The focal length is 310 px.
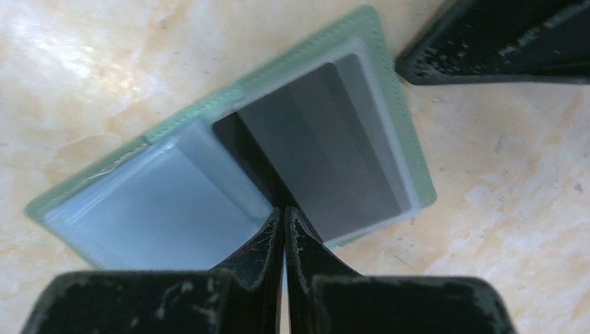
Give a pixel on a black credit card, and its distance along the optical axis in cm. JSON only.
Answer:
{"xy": [258, 149], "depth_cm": 13.4}

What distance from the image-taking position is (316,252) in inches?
3.53

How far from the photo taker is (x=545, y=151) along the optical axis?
0.571ft

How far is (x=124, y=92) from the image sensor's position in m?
0.114

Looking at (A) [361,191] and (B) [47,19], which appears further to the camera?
(A) [361,191]

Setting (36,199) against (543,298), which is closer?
(36,199)

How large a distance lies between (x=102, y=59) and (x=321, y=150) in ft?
0.302

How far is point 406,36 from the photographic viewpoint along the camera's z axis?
12.7 cm

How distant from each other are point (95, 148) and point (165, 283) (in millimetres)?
111

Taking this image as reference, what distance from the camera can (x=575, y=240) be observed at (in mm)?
221

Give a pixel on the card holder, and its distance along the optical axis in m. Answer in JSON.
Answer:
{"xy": [169, 211], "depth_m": 0.140}

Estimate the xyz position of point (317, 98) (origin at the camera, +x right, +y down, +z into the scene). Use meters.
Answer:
(0.009, -0.029, 0.129)

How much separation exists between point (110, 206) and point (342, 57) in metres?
0.117

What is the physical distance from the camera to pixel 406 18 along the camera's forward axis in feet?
0.405

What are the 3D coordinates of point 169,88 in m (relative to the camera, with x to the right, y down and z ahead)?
(-0.048, -0.030, 0.117)

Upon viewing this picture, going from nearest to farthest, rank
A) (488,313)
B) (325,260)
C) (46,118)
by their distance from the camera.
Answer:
1. (488,313)
2. (325,260)
3. (46,118)

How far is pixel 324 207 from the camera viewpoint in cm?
15.5

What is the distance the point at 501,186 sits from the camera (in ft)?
0.589

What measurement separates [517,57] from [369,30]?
0.052 m
